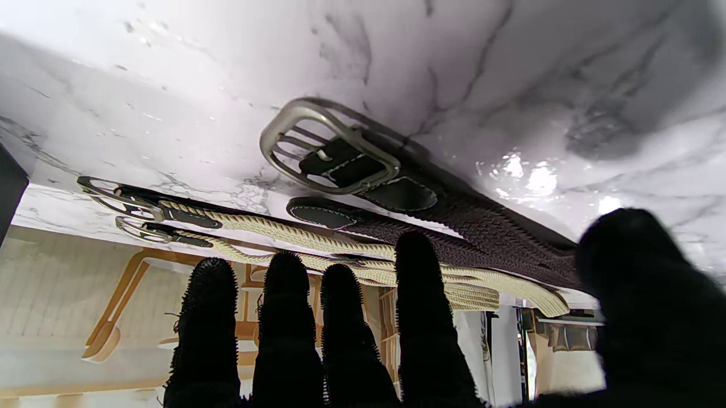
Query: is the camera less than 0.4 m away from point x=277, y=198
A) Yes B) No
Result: A
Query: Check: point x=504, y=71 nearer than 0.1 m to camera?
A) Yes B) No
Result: A
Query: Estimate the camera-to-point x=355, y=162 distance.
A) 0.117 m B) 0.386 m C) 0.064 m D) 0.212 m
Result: A
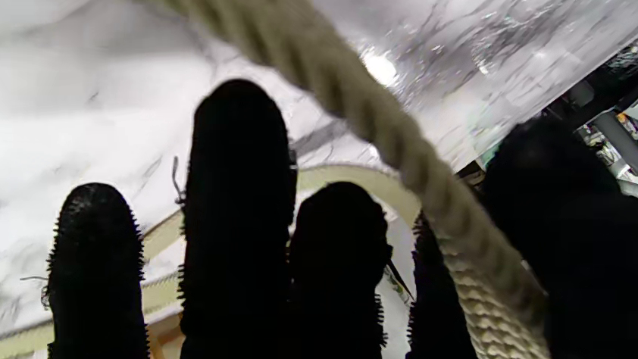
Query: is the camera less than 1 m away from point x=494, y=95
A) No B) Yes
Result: B
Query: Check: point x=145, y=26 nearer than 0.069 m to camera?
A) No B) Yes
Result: A
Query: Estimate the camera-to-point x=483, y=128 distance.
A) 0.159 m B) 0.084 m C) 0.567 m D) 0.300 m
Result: C
